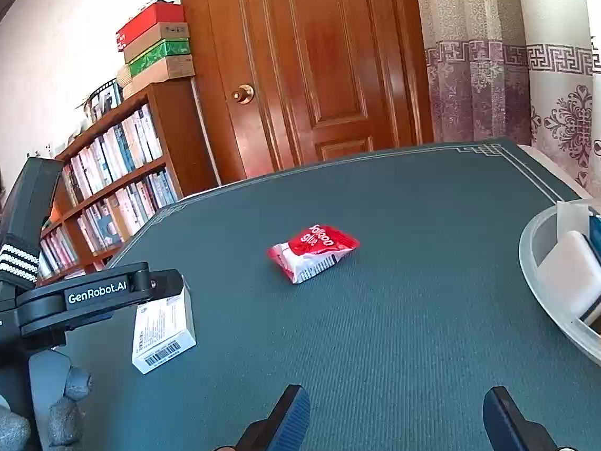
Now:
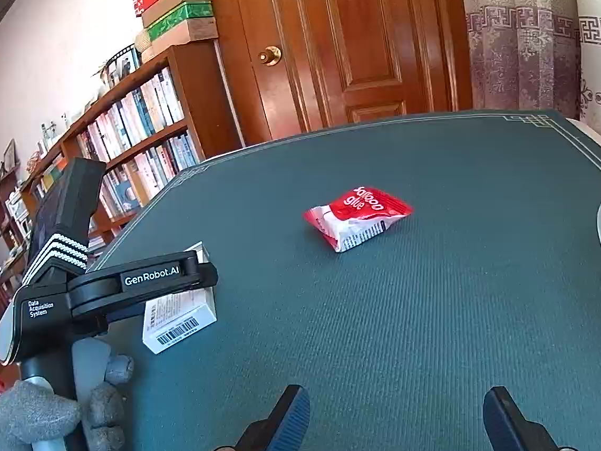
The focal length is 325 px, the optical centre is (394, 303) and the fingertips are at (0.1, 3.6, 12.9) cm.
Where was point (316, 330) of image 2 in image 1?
[280, 351]
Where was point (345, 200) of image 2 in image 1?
[302, 237]
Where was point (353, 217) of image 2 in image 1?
[307, 252]
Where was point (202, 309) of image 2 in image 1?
[183, 334]
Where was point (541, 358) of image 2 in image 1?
[463, 363]
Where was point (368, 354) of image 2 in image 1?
[326, 371]
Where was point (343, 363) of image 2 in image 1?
[302, 377]
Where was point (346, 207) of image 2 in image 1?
[302, 244]
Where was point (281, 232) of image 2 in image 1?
[248, 267]
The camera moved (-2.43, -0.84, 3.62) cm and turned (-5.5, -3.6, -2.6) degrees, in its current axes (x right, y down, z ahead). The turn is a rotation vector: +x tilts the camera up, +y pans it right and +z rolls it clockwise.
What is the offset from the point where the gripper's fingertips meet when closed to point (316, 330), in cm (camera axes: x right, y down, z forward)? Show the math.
Same point in image 1: (280, 351)
Lens distortion: too large to triangulate
Depth: about 19.8 cm
Right of the camera: about -4.9 cm
Down from the camera: about 1.7 cm
Offset = (right, down, depth) - fingertips = (-4.9, 1.7, 19.8) - (0.1, 3.6, 12.9) = (-5.0, -1.9, 6.9) cm
Between the fingers? no
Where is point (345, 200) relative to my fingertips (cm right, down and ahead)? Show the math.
Same point in image 1: (302, 237)
Lens distortion: too large to triangulate
Depth: about 25.8 cm
Right of the camera: about -4.1 cm
Down from the camera: about -8.6 cm
Offset = (right, down, depth) - fingertips = (-4.1, -8.6, 25.8) - (0.1, 3.6, 12.9) = (-4.2, -12.2, 12.9) cm
Between the fingers? no
